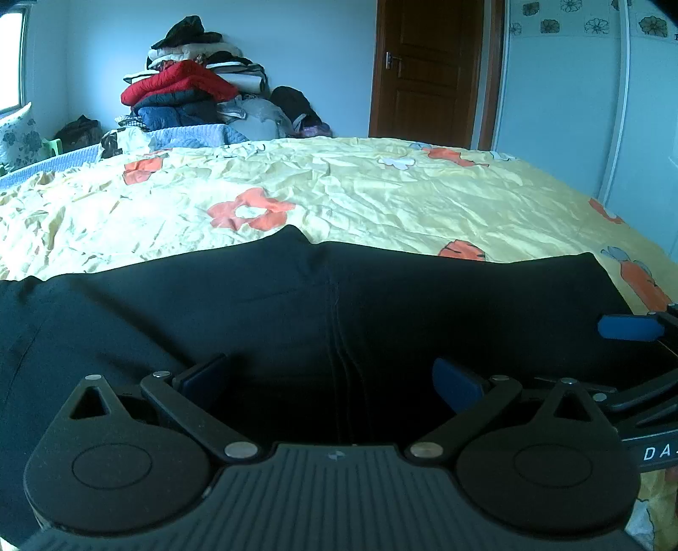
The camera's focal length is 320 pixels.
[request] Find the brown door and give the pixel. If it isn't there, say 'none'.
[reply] (428, 68)
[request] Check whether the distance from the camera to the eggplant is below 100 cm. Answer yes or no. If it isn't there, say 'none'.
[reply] none
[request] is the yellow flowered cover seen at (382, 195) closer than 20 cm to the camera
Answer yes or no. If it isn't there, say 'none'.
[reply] No
